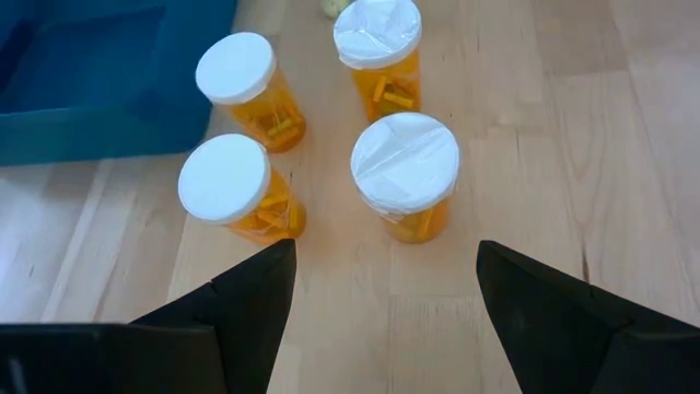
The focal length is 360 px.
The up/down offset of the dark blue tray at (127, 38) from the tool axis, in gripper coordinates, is 87 millimetres up.
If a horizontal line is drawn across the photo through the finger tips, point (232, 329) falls below it.
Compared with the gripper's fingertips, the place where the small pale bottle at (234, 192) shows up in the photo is higher.
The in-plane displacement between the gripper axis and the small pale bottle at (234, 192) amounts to 65 millimetres to the left and 4 millimetres up.
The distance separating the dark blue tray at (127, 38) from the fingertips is 369 millimetres.
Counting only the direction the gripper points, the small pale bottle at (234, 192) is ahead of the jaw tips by 57 millimetres.
